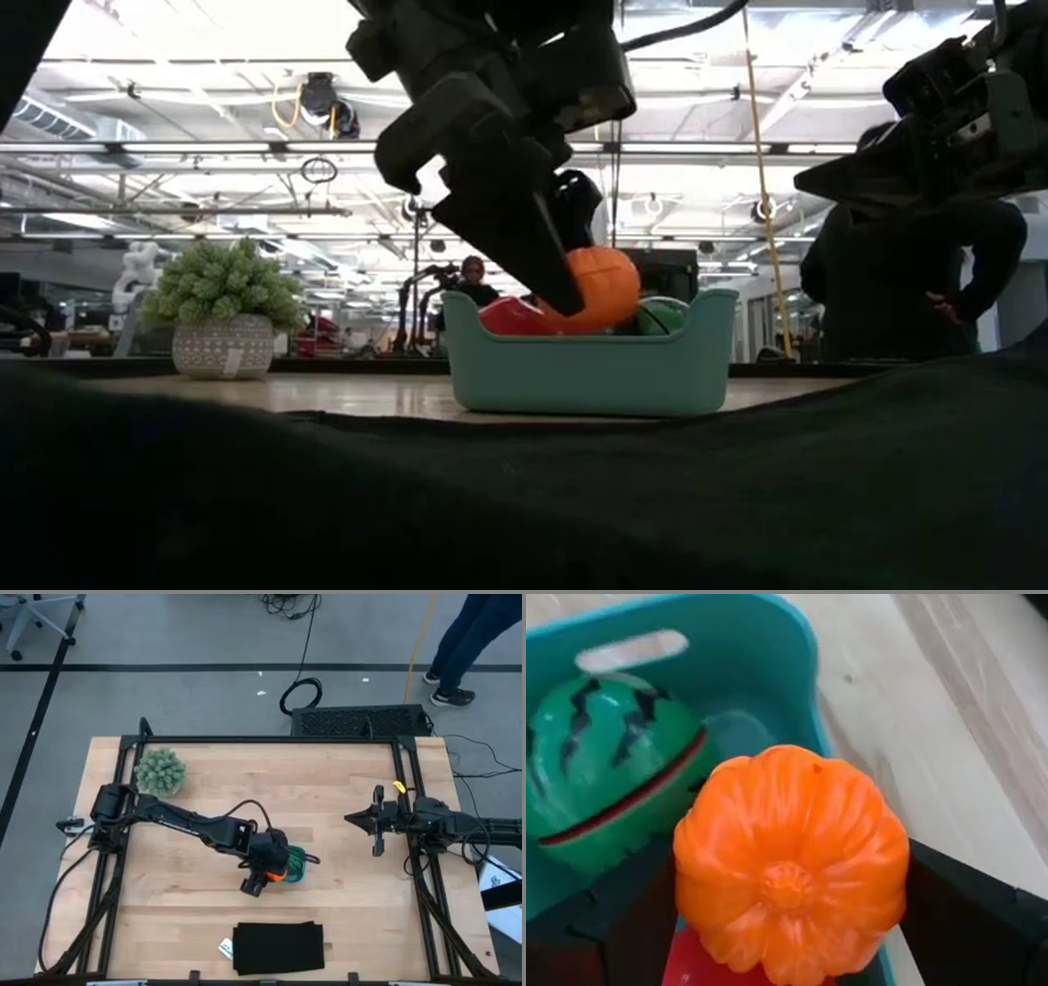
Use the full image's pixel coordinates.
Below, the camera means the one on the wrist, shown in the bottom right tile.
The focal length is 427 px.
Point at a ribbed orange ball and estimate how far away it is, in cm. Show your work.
Position in the image: (788, 864)
Opposite edges: (674, 830), (905, 902)
Span in pixels = √((905 − 674)² + (902 − 830)²) = 242 px
Real span ≈ 5.1 cm
Distance from the camera = focal length × real span ÷ span in pixels = 427 × 5.1 ÷ 242 = 9.0 cm
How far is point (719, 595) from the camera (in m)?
0.111
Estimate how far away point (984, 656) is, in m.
0.163
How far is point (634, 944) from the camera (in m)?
0.073
